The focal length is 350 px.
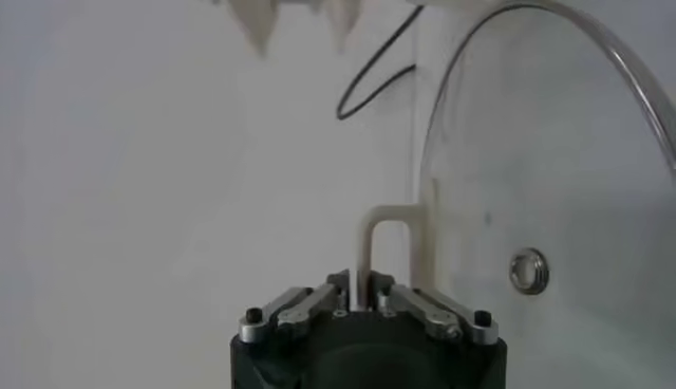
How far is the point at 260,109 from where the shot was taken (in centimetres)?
54.4

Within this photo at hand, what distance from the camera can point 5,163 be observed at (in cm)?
55.3

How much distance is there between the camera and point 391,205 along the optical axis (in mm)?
545

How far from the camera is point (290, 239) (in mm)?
551

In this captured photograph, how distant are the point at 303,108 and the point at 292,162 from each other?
0.282 feet

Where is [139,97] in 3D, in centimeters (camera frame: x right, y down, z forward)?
(-31.4, -15.4, 54.1)

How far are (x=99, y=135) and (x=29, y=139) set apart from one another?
0.12 metres

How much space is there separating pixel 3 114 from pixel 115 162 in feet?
0.64

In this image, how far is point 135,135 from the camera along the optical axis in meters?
0.55

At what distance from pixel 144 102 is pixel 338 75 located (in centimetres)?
30.8

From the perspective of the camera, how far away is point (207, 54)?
53.6 centimetres

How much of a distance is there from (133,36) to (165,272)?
373mm

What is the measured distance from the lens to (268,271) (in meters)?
0.55

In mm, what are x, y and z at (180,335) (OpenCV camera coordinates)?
(-257, 224, 555)

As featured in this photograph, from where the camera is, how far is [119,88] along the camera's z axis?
21.32 inches

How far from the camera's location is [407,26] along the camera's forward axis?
54.2 centimetres

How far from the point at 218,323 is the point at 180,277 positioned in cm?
9.6

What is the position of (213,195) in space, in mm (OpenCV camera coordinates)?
(-199, -2, 550)
